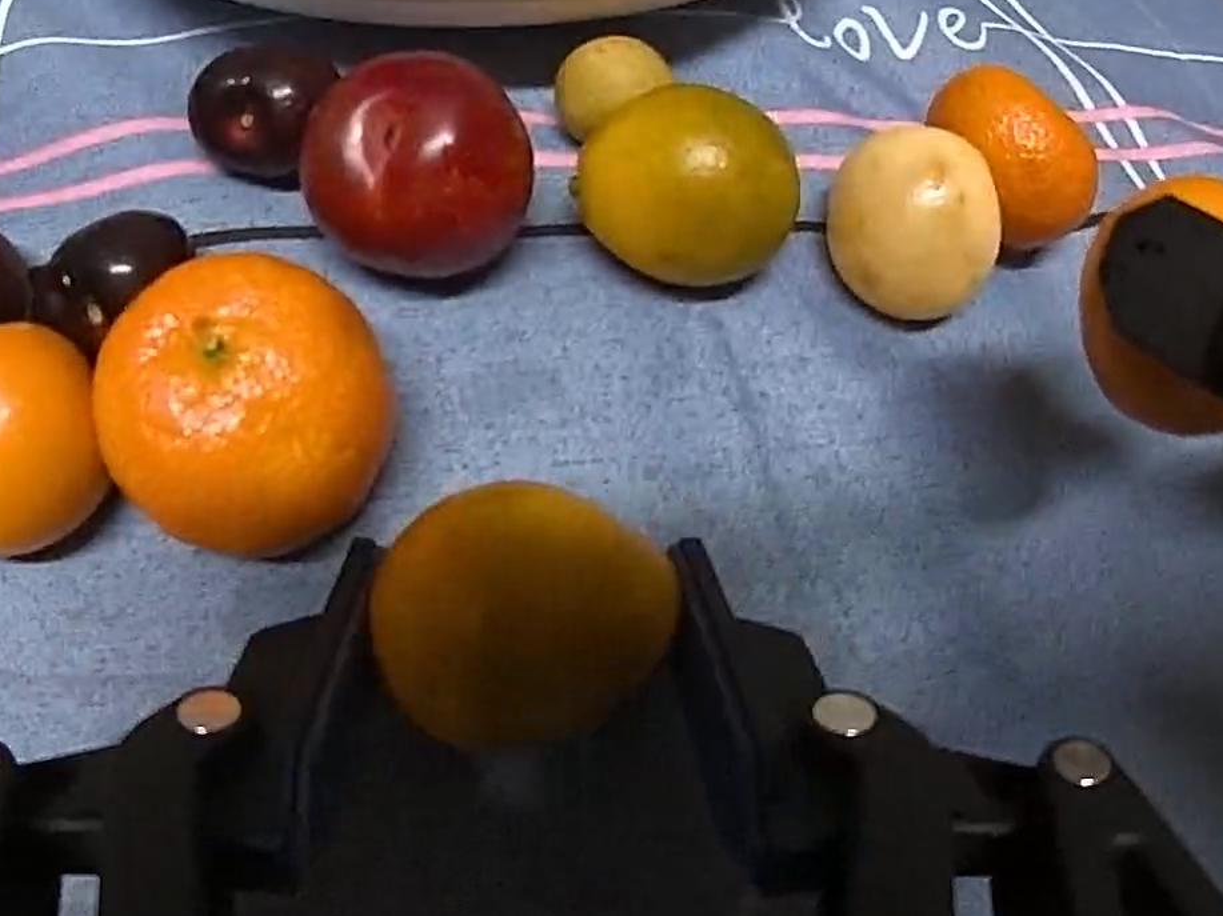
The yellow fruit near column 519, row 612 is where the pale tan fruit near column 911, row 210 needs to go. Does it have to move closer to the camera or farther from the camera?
Closer.
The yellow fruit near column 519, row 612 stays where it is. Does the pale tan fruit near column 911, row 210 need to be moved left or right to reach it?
Left.
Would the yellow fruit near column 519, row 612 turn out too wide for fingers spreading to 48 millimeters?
No.
